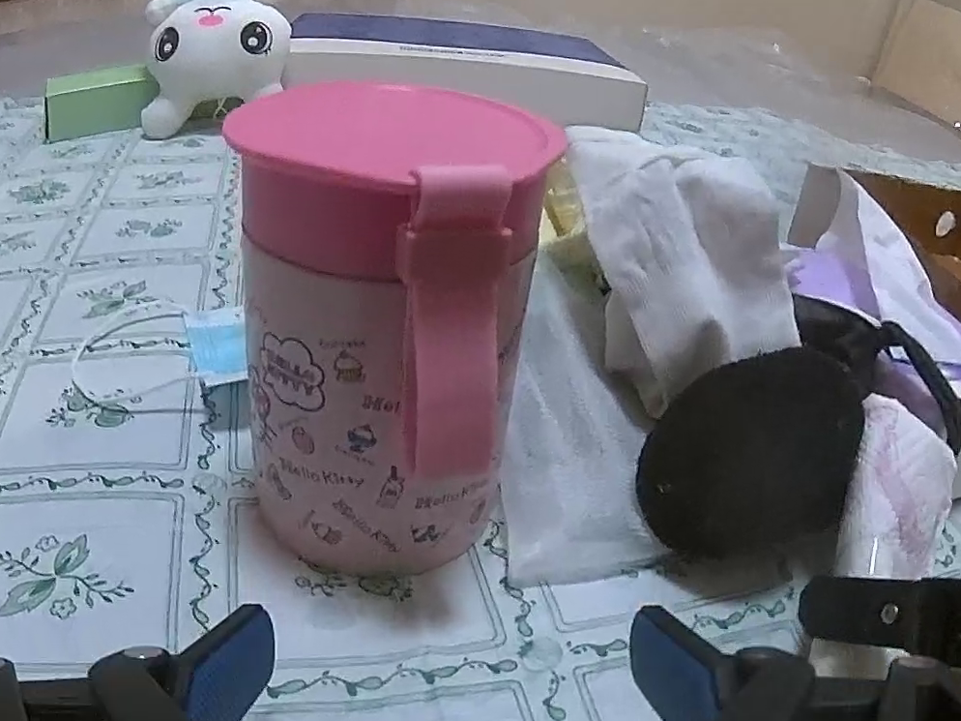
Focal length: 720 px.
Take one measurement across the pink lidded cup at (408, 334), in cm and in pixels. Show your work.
Real span ≈ 7.8 cm
Opposite edges: (244, 300), (517, 357)
Span in pixels = sqrt((517 - 244)^2 + (357 - 300)^2) = 279 px
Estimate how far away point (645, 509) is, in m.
0.24
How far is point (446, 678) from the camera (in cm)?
20.3
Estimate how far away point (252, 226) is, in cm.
17.2
